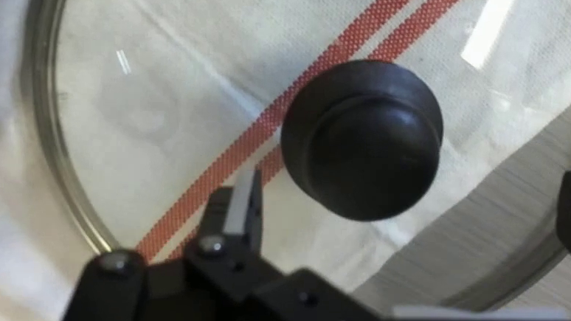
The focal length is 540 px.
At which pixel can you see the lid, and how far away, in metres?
[320, 25], 0.214 metres

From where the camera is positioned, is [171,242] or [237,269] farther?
[171,242]

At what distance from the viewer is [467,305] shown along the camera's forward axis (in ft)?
0.906

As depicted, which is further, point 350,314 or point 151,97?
point 151,97

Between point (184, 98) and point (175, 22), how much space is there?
0.031 meters

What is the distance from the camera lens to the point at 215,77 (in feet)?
0.727

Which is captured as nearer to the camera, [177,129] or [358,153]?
[358,153]

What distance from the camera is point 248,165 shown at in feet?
0.779

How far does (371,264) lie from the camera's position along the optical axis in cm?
26.3

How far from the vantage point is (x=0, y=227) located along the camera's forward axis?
245mm

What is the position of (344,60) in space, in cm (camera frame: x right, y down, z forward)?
(2.4, -4.1, 22.1)

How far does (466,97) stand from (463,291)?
4.09 inches

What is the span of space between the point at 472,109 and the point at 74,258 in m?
0.190

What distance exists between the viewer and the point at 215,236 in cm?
12.0

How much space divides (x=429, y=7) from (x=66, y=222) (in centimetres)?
18.1

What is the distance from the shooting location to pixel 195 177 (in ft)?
0.784

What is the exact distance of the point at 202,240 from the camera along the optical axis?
0.118 metres

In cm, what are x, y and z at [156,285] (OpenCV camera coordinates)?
(-2.6, 2.6, 11.3)
